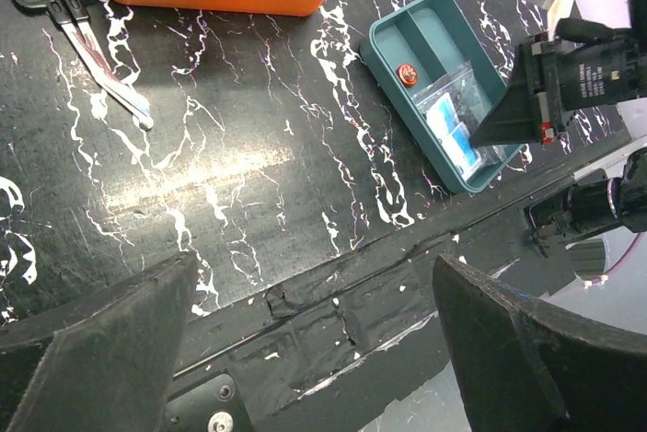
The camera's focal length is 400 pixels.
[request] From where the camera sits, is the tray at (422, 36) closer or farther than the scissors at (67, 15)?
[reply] farther
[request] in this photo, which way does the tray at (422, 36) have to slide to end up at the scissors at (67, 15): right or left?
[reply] left
